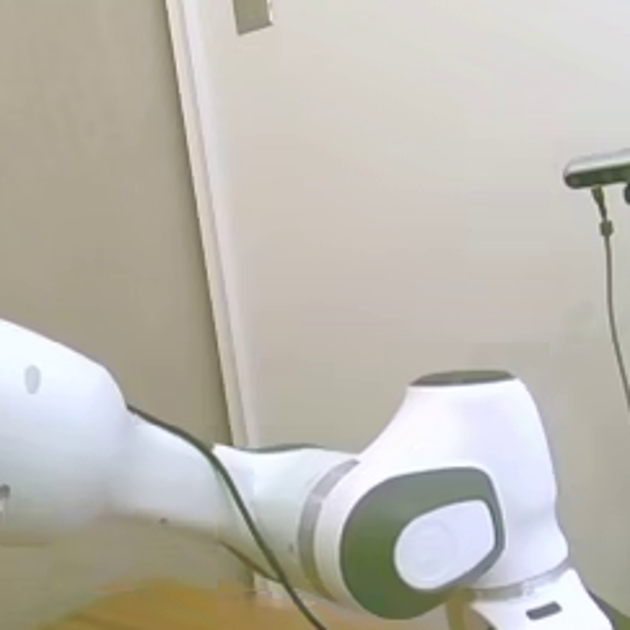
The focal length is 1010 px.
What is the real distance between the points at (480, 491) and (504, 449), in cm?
4.0
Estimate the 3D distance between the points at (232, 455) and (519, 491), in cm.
18.2
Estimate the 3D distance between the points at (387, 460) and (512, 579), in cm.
11.6
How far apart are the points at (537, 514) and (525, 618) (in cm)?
6.4
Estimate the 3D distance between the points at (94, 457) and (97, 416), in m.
0.02
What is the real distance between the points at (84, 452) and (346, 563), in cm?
17.1
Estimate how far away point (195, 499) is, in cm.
63.0
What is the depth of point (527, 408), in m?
0.62
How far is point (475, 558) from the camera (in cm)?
58.4
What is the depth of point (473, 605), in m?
0.64
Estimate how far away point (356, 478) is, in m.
0.58
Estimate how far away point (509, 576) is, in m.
0.62
